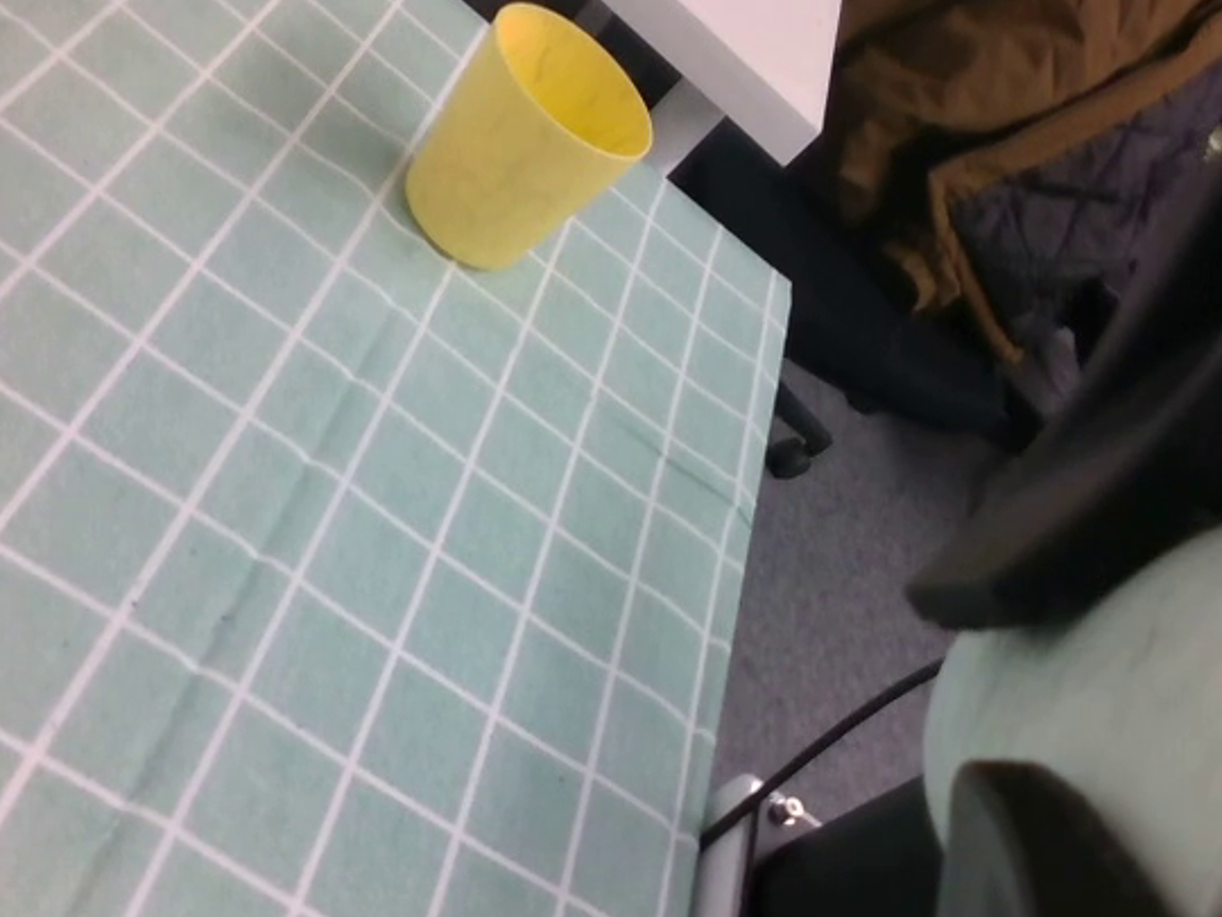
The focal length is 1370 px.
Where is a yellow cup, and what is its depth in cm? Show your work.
Pixel: (521, 134)
Opposite edges: (424, 230), (603, 51)
Apparent span = sqrt((603 - 424)**2 + (230 - 51)**2) = 253 px
Real span ~ 10.2 cm
Depth = focal length * real span / apparent span = 1370 * 10.2 / 253 = 55.2 cm
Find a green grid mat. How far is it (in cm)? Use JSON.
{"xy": [155, 526], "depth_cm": 40.1}
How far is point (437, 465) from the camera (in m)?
0.492
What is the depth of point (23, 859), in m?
0.327
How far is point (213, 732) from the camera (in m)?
0.377
